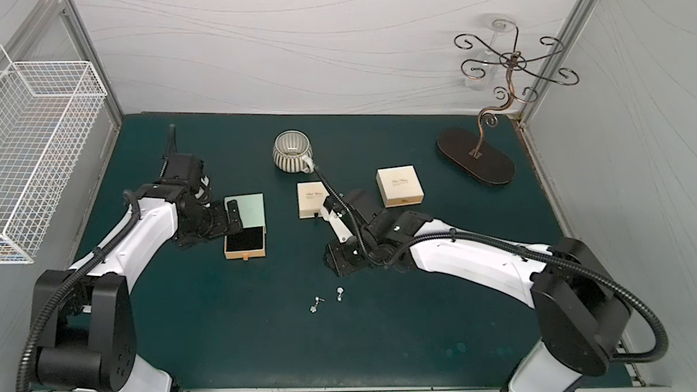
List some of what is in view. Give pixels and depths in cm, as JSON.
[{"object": "large cream jewelry box", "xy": [399, 186], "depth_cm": 104.7}, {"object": "grey ribbed ceramic cup", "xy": [296, 156], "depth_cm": 105.5}, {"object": "black metal jewelry stand", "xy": [464, 149], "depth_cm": 113.6}]
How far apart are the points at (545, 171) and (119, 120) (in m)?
1.217
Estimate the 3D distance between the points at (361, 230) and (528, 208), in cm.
58.6
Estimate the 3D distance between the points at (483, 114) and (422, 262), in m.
0.562
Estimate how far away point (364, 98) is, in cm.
122.4
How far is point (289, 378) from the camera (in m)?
0.800
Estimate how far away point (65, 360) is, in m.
0.445
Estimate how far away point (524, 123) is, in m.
1.279
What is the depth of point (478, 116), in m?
1.056
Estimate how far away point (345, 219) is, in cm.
70.2
